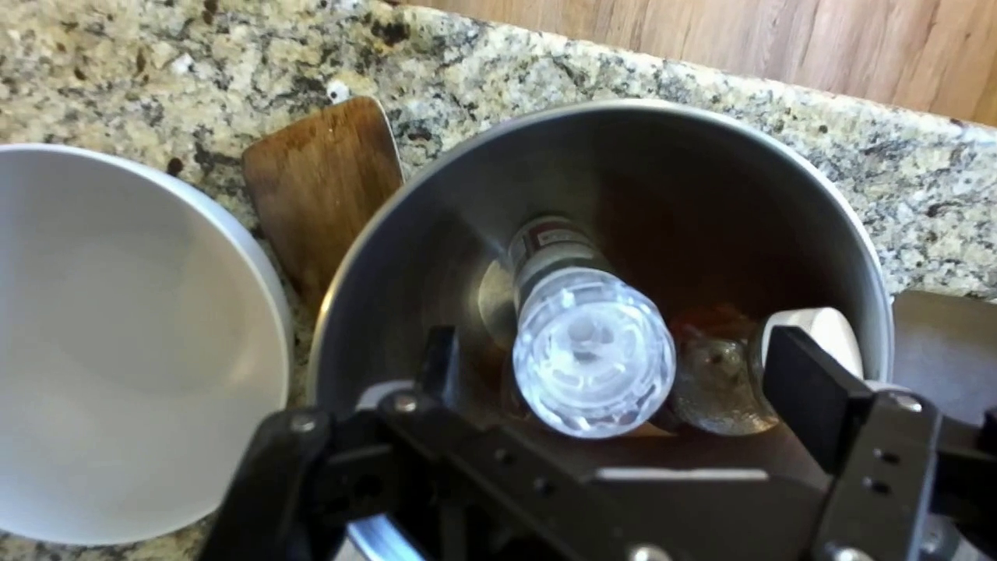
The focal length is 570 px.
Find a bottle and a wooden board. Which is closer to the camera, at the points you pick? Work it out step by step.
Bottle: at (593, 347), depth ≈ 19.3 cm
Wooden board: at (320, 170), depth ≈ 26.8 cm
Depths: 19.3 < 26.8
Answer: bottle
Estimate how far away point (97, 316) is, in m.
0.286
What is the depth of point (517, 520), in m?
0.080
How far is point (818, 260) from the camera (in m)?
0.209
